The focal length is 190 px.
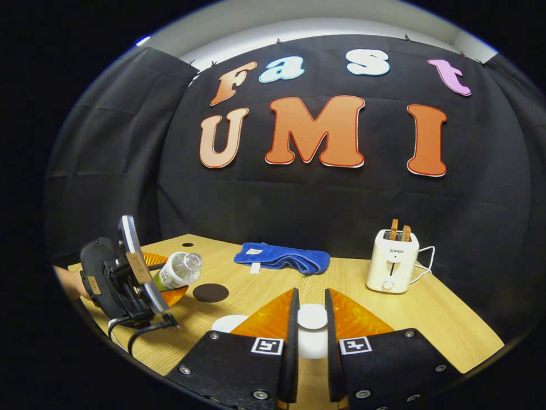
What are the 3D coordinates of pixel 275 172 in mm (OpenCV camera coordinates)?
(7, -139, 683)

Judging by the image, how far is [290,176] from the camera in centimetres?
65.9

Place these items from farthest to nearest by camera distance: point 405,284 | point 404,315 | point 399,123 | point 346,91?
1. point 346,91
2. point 399,123
3. point 405,284
4. point 404,315

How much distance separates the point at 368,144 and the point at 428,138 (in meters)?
0.22

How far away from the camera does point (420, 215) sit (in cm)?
45.5

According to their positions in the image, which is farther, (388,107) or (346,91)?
(346,91)

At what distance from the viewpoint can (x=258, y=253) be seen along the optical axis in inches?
26.53

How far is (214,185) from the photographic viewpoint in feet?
2.66

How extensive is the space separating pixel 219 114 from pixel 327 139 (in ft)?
1.89

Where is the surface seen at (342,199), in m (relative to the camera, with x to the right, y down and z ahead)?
(0.234, -0.022, 0.585)

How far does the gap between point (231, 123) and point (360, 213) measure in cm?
69.6

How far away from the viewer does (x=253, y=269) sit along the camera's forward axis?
57.4 centimetres

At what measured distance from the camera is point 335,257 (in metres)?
0.64

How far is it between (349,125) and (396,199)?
326mm

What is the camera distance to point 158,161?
3.138 feet

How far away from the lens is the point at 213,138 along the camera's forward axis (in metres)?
0.80

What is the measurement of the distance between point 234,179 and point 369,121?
0.59 metres

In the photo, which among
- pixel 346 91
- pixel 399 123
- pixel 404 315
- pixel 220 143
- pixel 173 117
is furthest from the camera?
pixel 173 117

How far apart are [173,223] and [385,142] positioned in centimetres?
115.7

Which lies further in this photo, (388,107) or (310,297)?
(388,107)

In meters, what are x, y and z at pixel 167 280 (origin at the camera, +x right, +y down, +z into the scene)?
(-0.171, 0.127, 0.225)

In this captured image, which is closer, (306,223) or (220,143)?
(306,223)

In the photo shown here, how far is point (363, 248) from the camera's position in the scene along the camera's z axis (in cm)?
58.6
